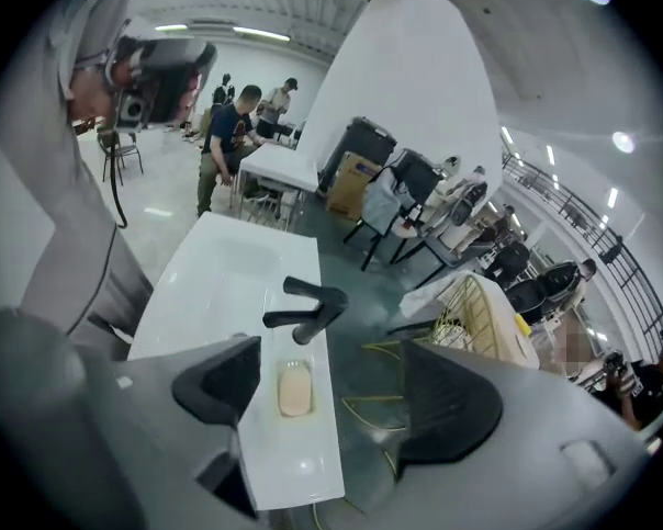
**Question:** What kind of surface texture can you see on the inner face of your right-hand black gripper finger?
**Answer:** It has a ridged texture of fine lines.

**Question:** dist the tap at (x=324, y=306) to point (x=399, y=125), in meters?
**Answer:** The segment joining the tap at (x=324, y=306) and point (x=399, y=125) has a length of 2.62m.

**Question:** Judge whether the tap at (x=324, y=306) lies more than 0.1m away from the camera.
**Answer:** yes

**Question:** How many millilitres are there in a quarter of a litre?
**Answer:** 250 millilitres

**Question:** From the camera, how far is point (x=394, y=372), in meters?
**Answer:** Point (x=394, y=372) sits 0.93m from the camera.

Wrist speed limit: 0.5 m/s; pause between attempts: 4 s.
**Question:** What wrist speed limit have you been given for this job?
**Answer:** My wrist speed limit is 0.5 m/s.

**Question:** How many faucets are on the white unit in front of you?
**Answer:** There is one faucet.

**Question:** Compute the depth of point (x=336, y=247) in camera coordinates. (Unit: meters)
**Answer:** The scene depth at point (x=336, y=247) is 1.46m.

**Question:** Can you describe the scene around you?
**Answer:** I'm in a large, bright indoor space with white walls and ceiling lights, and several people are around. Just in front of my gripper is a white sink unit, with tables, chairs, bags and a cardboard box farther back. A railing runs along an upper level on the right.

